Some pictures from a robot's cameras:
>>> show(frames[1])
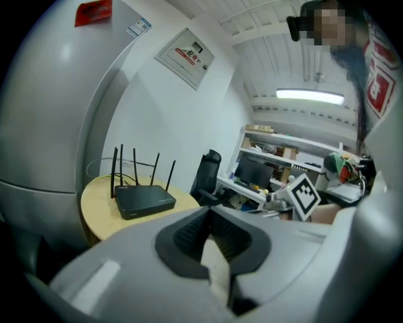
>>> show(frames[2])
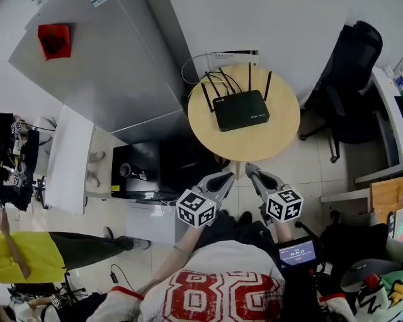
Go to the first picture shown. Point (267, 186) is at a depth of 122 cm.
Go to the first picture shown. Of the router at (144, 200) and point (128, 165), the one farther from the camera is point (128, 165).
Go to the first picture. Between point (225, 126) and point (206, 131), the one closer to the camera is point (206, 131).
